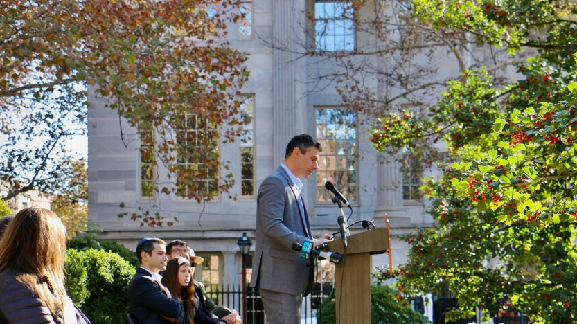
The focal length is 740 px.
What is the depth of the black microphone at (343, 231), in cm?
526.2
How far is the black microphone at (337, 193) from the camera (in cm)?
536.7
